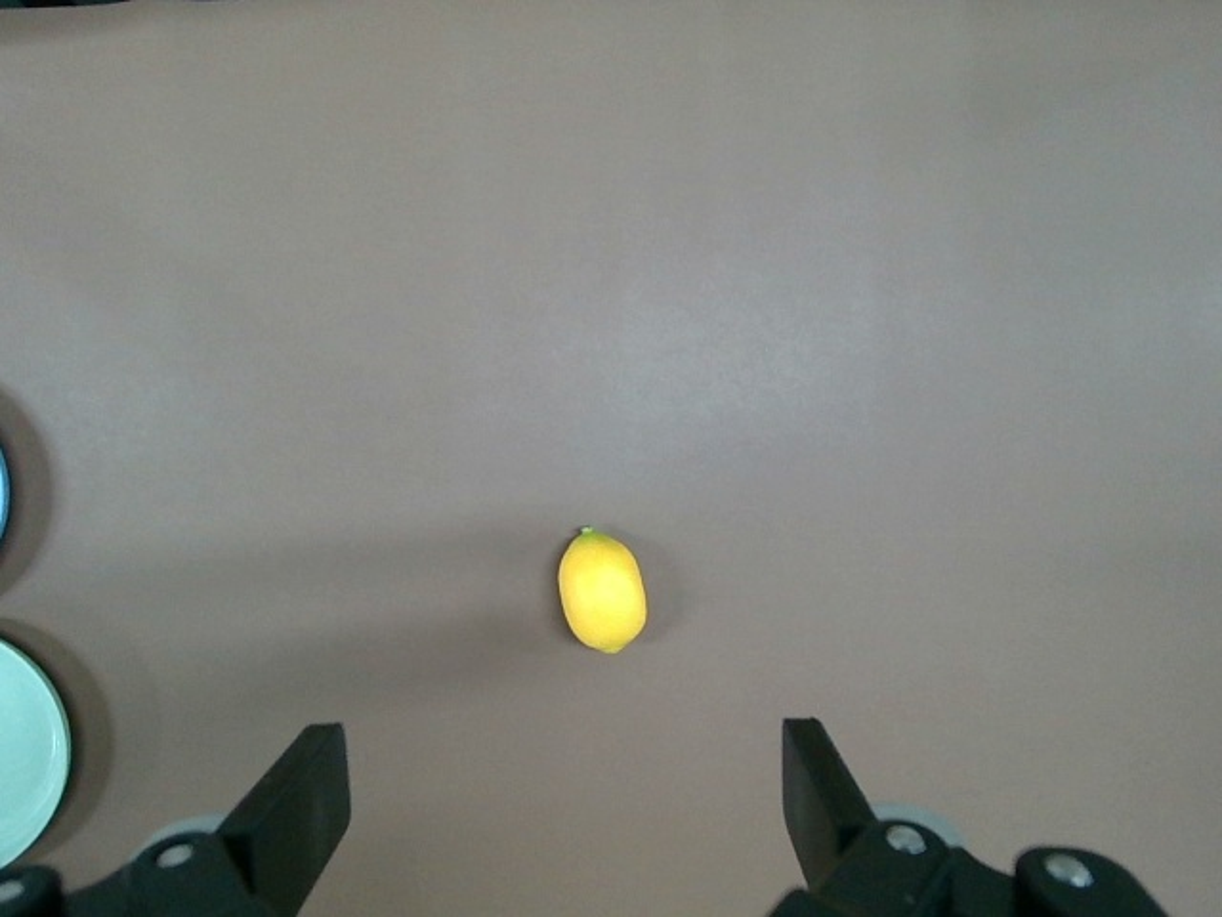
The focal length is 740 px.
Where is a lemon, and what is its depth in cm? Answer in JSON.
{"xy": [600, 574], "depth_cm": 52.6}
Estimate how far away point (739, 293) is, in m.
0.57
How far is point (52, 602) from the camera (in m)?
0.56
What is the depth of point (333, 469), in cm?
56.5
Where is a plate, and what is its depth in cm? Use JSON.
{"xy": [35, 740], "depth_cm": 54.2}
